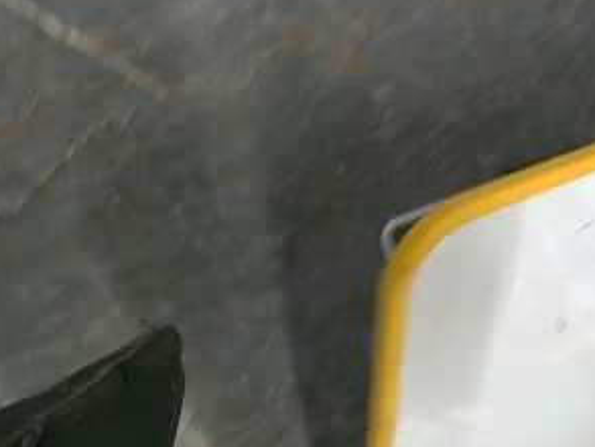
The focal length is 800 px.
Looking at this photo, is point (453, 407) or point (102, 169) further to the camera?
point (102, 169)

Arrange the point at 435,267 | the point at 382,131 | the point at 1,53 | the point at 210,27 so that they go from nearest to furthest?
the point at 435,267, the point at 1,53, the point at 210,27, the point at 382,131

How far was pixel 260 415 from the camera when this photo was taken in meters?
0.31

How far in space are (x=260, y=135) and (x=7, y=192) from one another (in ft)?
0.30

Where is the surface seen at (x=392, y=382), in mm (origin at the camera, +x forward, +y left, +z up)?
(202, -25, -41)

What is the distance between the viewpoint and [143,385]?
133 mm

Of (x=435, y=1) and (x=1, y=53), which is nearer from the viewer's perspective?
(x=1, y=53)

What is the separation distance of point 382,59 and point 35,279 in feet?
0.53

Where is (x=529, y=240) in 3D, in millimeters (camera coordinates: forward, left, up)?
(198, -59, -4)

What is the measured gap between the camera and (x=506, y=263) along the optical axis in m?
0.20

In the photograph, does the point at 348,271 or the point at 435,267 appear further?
the point at 348,271

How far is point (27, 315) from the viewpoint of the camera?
27.9 cm

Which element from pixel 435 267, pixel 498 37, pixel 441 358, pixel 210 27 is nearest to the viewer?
pixel 435 267

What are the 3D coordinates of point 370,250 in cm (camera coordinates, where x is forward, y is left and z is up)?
(33.3, -3.1, -1.1)

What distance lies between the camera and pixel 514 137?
0.37 m

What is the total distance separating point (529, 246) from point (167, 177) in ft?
0.48

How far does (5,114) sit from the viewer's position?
0.917ft

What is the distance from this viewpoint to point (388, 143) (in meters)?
0.34

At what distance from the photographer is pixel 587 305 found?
0.782 feet

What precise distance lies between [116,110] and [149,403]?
0.583ft

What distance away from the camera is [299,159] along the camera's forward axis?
1.054 ft

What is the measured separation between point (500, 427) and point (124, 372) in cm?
16.0

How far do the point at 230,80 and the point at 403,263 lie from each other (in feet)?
0.51
